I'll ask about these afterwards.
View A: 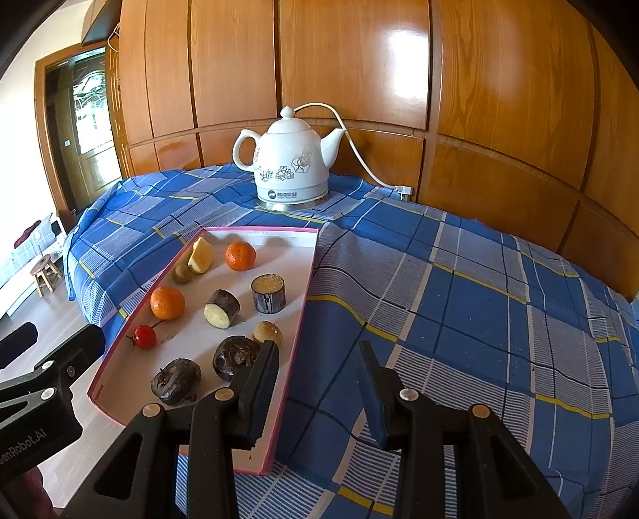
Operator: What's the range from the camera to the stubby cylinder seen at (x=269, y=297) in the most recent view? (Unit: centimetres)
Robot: 24.2
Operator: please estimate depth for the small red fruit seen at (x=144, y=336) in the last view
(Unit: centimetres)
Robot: 20.2
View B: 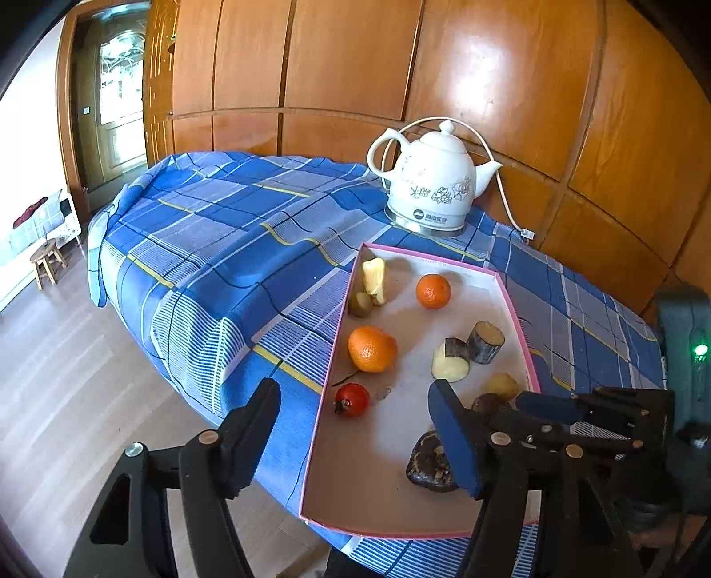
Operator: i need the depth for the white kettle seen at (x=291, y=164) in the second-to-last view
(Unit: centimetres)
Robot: 41.6
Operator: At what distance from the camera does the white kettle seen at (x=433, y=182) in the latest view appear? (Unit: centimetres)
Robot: 37.8
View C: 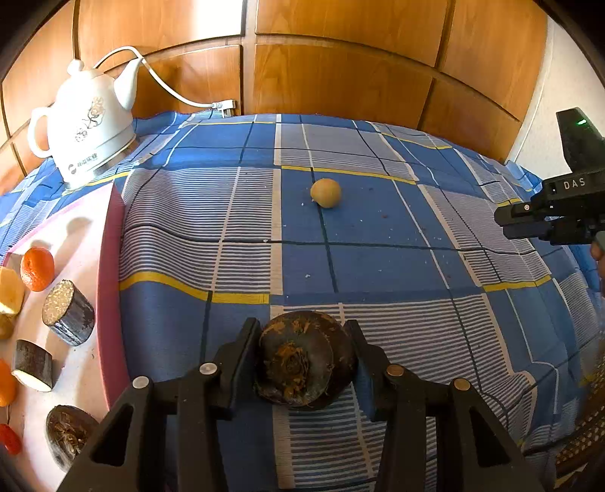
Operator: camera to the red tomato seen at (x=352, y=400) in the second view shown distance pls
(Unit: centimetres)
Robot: 18.7
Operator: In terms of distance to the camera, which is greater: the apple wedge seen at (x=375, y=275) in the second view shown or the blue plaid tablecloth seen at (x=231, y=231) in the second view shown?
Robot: blue plaid tablecloth
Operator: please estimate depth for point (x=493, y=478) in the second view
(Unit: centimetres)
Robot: 6.1
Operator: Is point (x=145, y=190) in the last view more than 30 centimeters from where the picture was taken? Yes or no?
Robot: No.
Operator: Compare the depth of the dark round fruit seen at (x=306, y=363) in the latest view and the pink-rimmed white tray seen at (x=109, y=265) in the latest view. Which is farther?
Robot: pink-rimmed white tray
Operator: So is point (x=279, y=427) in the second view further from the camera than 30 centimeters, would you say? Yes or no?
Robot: No.
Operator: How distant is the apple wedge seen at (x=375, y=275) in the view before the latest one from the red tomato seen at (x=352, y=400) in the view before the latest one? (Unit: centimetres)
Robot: 13.9
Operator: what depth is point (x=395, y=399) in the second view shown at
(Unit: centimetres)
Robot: 21.4
